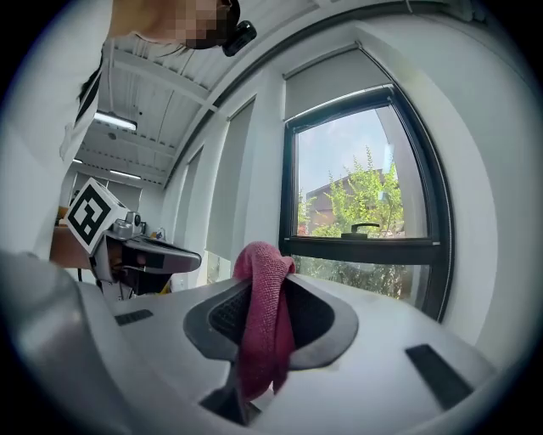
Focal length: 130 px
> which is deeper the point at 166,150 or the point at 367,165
The point at 166,150 is further away.
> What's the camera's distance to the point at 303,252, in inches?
25.0 inches from the camera.
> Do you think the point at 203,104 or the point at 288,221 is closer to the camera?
The nearer one is the point at 288,221.
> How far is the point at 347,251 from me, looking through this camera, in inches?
About 19.7 inches.
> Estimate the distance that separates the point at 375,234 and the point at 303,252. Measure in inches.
It comes to 14.1 inches.
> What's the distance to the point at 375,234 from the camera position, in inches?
19.2 inches from the camera.
